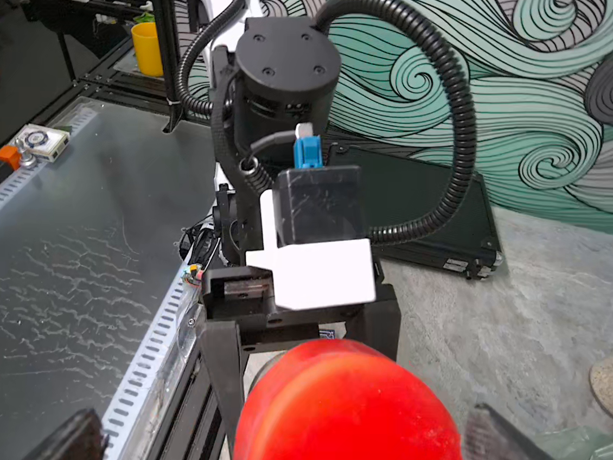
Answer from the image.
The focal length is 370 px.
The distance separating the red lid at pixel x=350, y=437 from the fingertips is 2 centimeters.
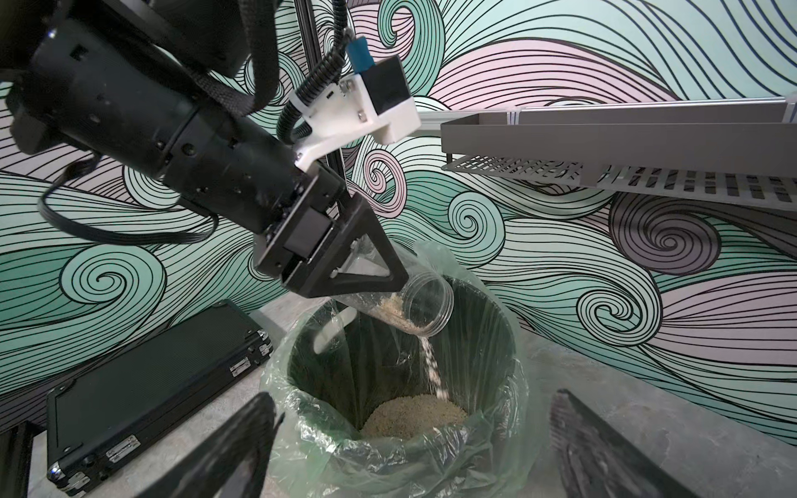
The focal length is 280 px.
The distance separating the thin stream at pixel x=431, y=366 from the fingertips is 32 centimeters.
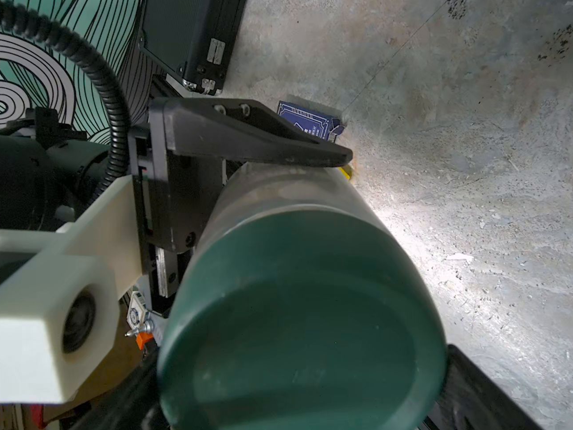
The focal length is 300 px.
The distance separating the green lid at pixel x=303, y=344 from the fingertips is 3 centimeters.
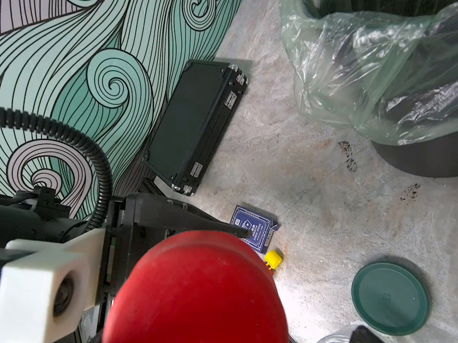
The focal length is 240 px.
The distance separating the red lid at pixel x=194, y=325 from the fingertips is 3 centimeters.
